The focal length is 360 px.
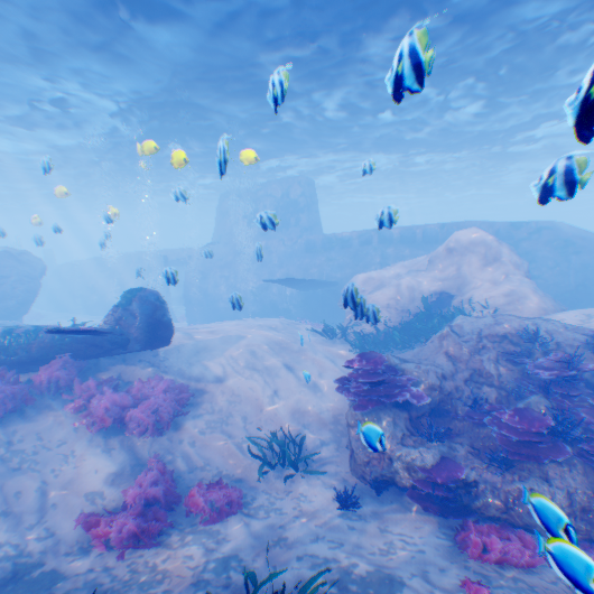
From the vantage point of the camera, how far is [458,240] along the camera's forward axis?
52.3 ft

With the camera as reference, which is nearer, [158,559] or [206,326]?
[158,559]

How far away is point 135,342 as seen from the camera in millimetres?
10291

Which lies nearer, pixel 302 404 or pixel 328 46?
pixel 302 404

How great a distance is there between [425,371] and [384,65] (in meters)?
13.3

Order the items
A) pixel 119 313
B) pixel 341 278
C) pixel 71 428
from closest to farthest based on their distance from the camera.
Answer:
pixel 71 428 < pixel 119 313 < pixel 341 278

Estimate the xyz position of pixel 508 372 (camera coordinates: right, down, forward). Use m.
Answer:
(5.26, 1.92, 8.93)

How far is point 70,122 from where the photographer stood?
2033 cm

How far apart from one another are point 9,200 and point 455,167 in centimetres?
5031

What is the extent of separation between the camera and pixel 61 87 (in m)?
16.3

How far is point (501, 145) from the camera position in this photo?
92.6 feet

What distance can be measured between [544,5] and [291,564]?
17.1 meters

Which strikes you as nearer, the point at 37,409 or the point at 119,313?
the point at 37,409

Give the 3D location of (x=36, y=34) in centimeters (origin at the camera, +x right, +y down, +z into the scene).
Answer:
(-878, -878, 1255)

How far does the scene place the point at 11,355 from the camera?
948cm

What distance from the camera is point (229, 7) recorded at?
1170 cm

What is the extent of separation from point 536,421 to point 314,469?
193 inches

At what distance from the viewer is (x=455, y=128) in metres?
23.9

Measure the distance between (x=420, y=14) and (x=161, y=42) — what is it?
8.87 metres

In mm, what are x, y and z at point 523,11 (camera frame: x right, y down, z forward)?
(7416, -9274, 12599)

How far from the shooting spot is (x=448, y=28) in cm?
1333

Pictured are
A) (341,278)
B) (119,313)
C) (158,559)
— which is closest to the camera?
(158,559)

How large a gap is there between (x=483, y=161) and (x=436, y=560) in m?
35.4
